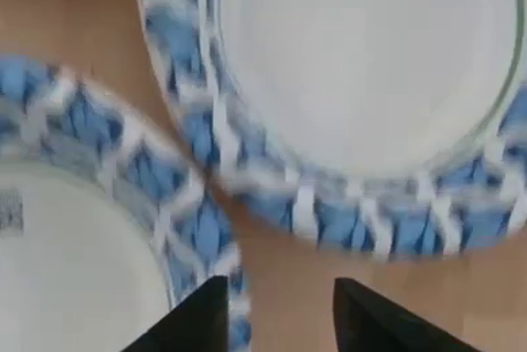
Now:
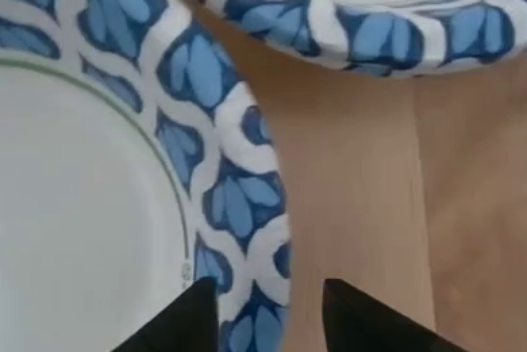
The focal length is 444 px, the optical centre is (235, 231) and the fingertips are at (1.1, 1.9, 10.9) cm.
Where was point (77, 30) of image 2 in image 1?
[115, 171]
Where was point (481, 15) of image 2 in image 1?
[422, 225]
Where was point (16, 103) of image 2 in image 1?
[53, 200]
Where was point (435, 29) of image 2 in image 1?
[386, 229]
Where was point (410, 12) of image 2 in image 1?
[370, 213]
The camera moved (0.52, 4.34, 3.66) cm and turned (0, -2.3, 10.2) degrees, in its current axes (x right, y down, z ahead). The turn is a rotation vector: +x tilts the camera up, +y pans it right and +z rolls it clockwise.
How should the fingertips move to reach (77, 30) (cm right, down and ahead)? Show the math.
Match in image 1: (115, 171)
Lens distortion: small
Corrected for the turn = (115, 171) rotated by (0, 2.3, -10.2) degrees = (125, 192)
Disparity in y = 192 - 30 = 162 px
Pixels from centre = 192 - 231 = -39 px
Depth = (focal length · move down - pixels from centre · move ahead) / disparity = (444 · 4.34 - (-39) · 3.66) / 162 = (1926.96 - (-142.74)) / 162 = 2069.7 / 162 = 12.8 cm
Right of the camera = (x - centre x) · depth / focal length = (77 - 235) · 12.8 / 444 = -4.6 cm
Down from the camera = (y - centre y) · depth / focal length = (30 - 231) · 12.8 / 444 = -5.8 cm
From the fingertips = (right, down, depth) - fingertips = (-4.6, -5.8, 12.8) - (1.1, 1.9, 10.9) = (-5.7, -7.7, 1.9) cm
Between the fingers? no
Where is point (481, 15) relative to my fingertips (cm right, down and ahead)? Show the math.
Match in image 1: (422, 225)
Lens distortion: small
Corrected for the turn = (422, 225) rotated by (0, 2.3, -10.2) degrees = (439, 190)
Disparity in y = 190 - 15 = 175 px
Pixels from centre = 190 - 231 = -41 px
Depth = (focal length · move down - pixels from centre · move ahead) / disparity = (444 · 4.34 - (-41) · 3.66) / 175 = (1926.96 - (-150.06)) / 175 = 2077.02 / 175 = 11.9 cm
Right of the camera ≈ 6.7 cm
Down from the camera ≈ -5.9 cm
From the fingertips = (right, down, depth) - fingertips = (6.7, -5.9, 11.9) - (1.1, 1.9, 10.9) = (5.6, -7.8, 1.0) cm
Between the fingers? no
